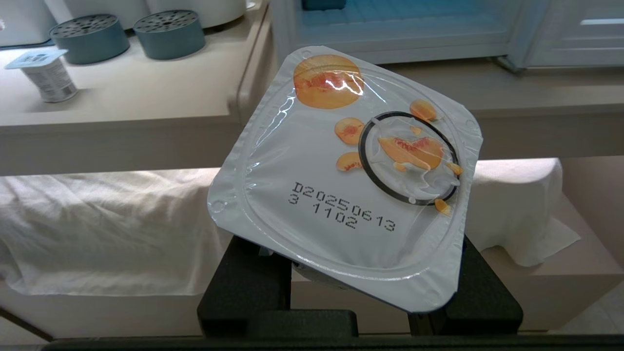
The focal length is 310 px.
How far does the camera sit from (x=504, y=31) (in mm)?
474

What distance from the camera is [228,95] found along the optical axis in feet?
1.393

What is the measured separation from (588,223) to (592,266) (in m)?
0.137

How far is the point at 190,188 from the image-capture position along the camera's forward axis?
742 mm

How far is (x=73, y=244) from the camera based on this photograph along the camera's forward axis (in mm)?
815

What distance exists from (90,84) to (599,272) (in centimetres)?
118.6

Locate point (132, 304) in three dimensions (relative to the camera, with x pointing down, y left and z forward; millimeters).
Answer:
(347, 492, 854)

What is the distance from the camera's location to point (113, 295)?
0.811m

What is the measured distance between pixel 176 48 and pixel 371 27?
0.351 metres

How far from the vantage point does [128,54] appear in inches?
24.12

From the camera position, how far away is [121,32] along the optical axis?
613 millimetres

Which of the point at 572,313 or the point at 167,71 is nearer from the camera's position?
the point at 167,71

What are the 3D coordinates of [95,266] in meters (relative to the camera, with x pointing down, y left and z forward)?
(0.237, 0.574, 0.829)

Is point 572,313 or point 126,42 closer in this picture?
point 126,42

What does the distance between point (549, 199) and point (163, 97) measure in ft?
2.727

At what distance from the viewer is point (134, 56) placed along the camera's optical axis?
23.74 inches

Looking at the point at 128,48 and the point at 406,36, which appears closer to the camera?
the point at 406,36

